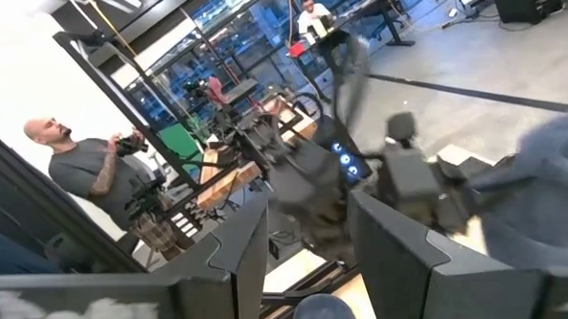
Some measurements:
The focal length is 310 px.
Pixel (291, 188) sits 28.1 centimetres from the camera.
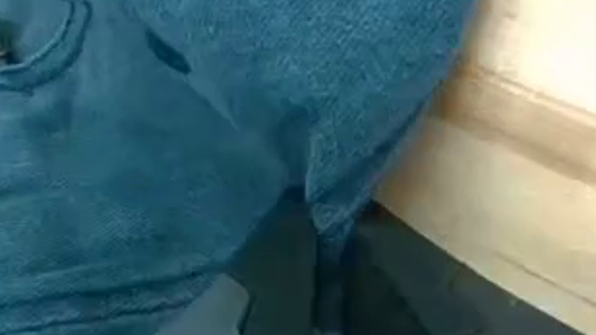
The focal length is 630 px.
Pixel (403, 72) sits 9.7 centimetres from the camera.
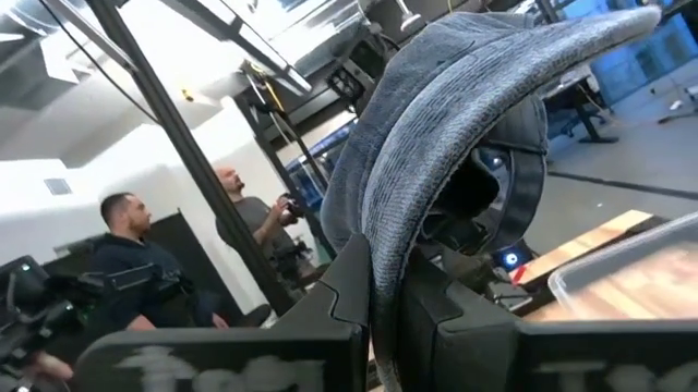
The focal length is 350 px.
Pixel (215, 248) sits 358.5 centimetres from the camera.
